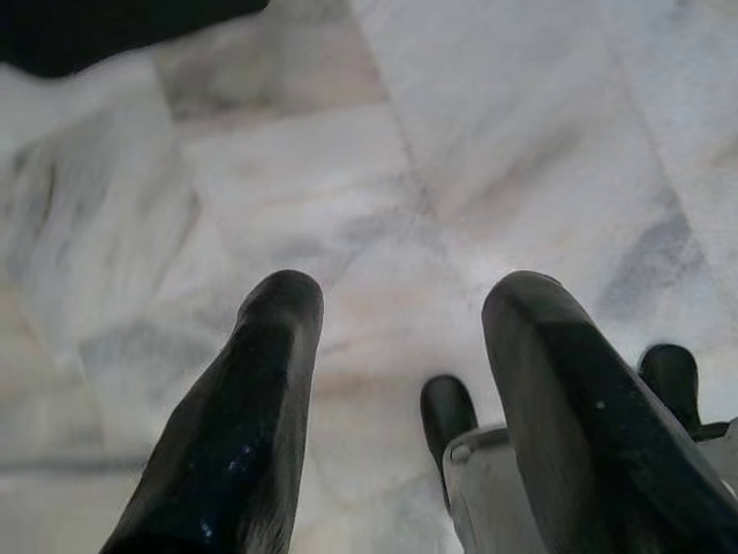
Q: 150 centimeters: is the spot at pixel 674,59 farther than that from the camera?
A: nope
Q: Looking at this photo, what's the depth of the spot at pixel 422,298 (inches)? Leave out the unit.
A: 24.5
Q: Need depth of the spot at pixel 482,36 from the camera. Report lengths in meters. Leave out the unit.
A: 0.654
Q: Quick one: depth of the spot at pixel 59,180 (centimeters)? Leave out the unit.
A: 71.0
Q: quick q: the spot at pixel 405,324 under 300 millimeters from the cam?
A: nope
